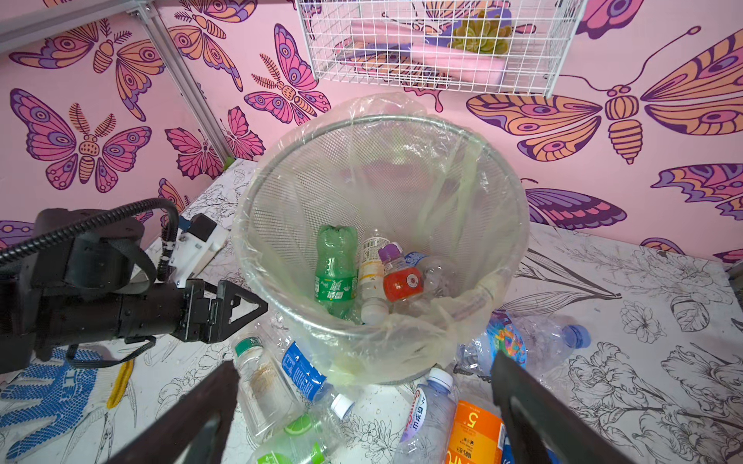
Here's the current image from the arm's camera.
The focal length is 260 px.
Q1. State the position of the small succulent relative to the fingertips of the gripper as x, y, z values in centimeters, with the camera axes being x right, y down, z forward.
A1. 12.0, -23.6, 17.5

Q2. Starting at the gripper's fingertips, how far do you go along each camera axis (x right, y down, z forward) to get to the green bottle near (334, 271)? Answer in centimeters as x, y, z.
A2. -4.3, 0.6, 26.5

